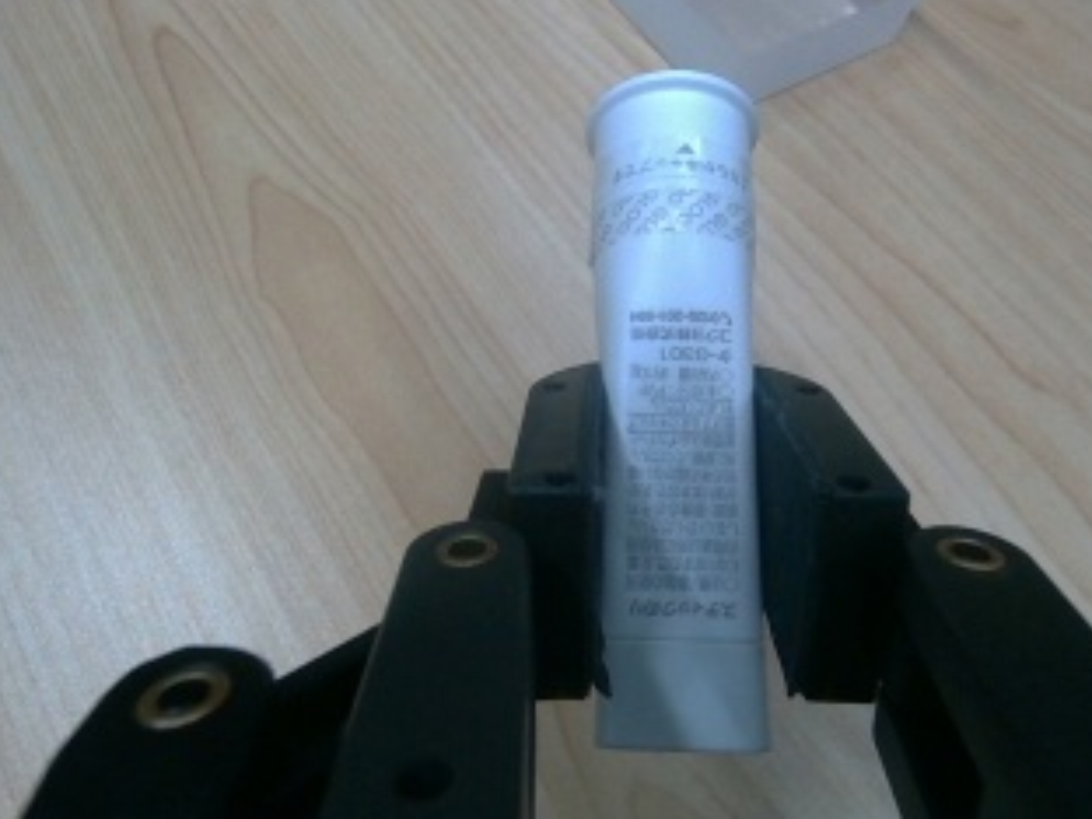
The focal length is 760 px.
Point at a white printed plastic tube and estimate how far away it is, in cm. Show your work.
Pixel: (673, 127)
Edge pixels: (672, 74), (684, 746)
Size in the image = sqrt((684 - 672)^2 + (746 - 74)^2) = 672 px
Actual size ≈ 9.2 cm
Distance = focal length * actual size / size in the image = 760 * 9.2 / 672 = 10.4 cm
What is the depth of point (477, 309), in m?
0.174
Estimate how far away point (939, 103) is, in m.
0.218
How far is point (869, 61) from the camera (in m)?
0.223
